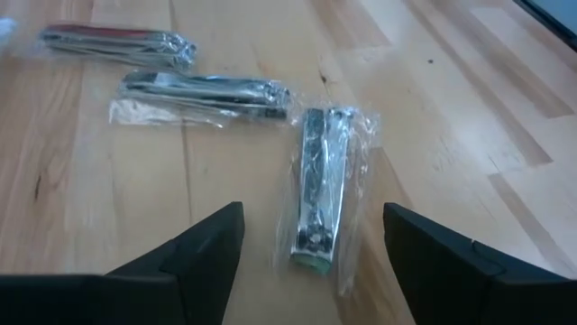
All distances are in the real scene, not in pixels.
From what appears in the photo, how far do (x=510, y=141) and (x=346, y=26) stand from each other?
11.8cm

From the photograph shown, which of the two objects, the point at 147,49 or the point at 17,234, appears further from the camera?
the point at 147,49

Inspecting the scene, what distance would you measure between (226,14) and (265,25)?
0.03 m

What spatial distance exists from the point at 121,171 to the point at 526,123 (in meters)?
0.20

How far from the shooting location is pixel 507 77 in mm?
183

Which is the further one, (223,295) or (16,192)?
(16,192)

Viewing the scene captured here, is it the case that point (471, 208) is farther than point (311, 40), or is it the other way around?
point (311, 40)

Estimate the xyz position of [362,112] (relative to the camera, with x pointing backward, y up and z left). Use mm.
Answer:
(-150, 27, -37)

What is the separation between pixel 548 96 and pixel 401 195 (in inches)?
5.25

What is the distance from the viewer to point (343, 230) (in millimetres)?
113

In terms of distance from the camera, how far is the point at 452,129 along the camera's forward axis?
0.494ft

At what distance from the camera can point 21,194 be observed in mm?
105

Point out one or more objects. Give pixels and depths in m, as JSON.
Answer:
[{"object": "wrapped nail clipper", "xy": [322, 184], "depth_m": 0.116}]

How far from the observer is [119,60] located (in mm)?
147

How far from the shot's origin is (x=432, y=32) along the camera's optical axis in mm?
200

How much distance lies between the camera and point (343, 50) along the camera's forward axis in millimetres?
177

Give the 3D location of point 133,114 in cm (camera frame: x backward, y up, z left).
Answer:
(-13.1, 2.3, 7.1)

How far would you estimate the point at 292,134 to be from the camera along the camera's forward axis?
0.14 meters
